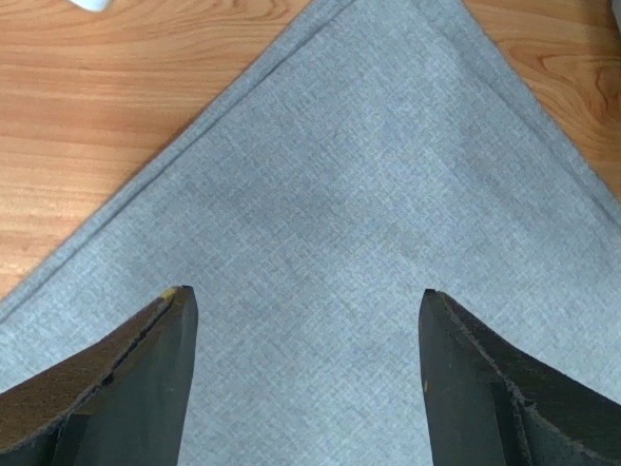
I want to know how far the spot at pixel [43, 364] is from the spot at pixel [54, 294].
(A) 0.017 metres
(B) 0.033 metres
B

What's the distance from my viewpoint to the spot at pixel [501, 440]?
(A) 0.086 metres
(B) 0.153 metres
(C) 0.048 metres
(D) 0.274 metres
A

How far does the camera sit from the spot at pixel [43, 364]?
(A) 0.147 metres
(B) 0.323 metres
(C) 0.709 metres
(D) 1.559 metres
B

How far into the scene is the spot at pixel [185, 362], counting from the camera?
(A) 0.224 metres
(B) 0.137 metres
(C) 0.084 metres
B

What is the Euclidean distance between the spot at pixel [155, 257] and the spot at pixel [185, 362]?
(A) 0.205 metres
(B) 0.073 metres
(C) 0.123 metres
A

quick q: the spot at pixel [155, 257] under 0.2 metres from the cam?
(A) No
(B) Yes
A

